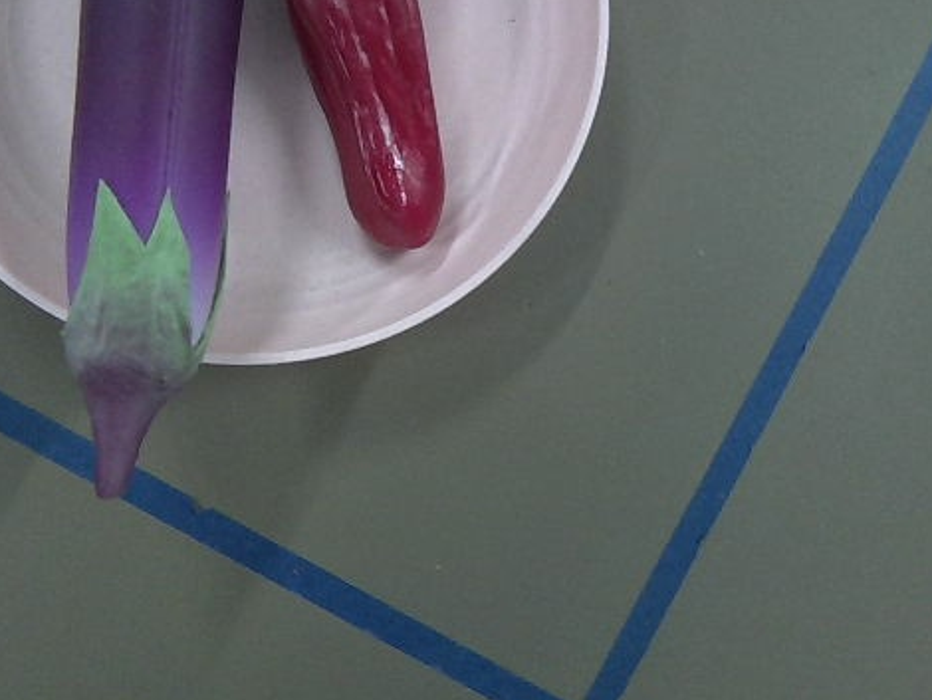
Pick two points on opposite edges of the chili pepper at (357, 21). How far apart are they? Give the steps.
Real span ≈ 3.4 cm
Opposite edges: (293, 26), (420, 18)
Span in the image = sqrt((420 - 293)^2 + (26 - 18)^2) = 127 px
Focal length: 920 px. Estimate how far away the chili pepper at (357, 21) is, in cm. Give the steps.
Depth = focal length * real span / span in the image = 920 * 3.4 / 127 = 24.6 cm
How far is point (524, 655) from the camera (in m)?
0.28
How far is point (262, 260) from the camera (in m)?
0.27
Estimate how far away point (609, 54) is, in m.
0.29
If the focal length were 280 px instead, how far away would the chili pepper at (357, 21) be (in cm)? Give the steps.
Depth = focal length * real span / span in the image = 280 * 3.4 / 127 = 7.5 cm
